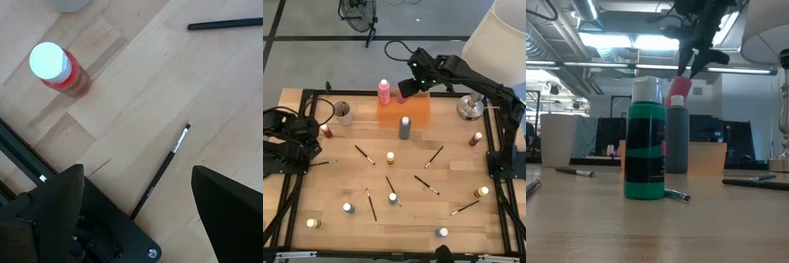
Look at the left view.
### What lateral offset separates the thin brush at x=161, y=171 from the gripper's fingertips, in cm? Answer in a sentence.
The left/right gap between the gripper fingers and the thin brush at x=161, y=171 measures 4.1 cm right.

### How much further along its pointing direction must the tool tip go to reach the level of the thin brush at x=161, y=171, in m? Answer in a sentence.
For the fingertips to be even with the thin brush at x=161, y=171, the arm must advance 0.141 m.

